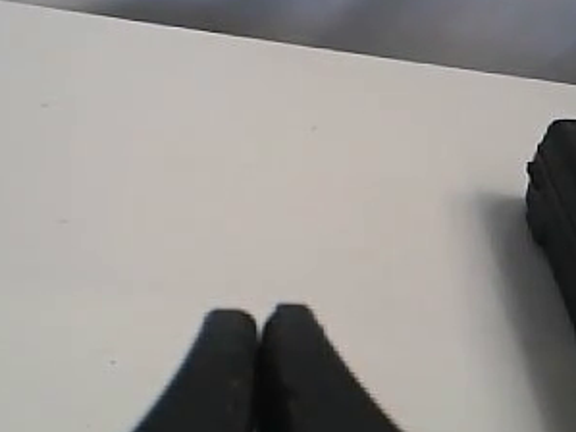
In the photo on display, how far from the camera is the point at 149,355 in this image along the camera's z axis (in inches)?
15.75

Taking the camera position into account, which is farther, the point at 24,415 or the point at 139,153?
the point at 139,153

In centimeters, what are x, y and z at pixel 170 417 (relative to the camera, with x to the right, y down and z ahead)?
(-1.1, 1.8, 8.8)

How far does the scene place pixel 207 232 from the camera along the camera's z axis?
0.480 m

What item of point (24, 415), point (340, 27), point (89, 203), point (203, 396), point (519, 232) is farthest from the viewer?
point (340, 27)

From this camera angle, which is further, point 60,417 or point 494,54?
point 494,54

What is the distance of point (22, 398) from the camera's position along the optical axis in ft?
1.211

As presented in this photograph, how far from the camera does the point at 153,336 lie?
410mm

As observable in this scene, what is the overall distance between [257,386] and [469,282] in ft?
1.304

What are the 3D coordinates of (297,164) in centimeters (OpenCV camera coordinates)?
(0.6, -3.0, 55.1)

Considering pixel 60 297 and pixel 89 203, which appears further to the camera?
pixel 89 203

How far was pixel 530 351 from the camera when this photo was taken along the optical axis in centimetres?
44.5

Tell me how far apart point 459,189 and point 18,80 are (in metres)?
0.278

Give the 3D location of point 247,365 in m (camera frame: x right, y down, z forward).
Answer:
(-0.004, 0.015, 0.100)

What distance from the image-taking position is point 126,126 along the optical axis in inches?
21.93

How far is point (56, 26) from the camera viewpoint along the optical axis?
660 millimetres

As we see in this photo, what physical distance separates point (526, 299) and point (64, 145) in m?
0.261

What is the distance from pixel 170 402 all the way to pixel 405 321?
0.364m

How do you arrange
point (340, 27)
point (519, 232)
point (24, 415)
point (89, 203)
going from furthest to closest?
point (340, 27) > point (519, 232) > point (89, 203) > point (24, 415)

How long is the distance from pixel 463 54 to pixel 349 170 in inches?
15.91

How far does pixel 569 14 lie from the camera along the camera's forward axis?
90.3 cm

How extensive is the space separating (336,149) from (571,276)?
17.1 cm

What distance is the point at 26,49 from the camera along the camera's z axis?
24.40 inches
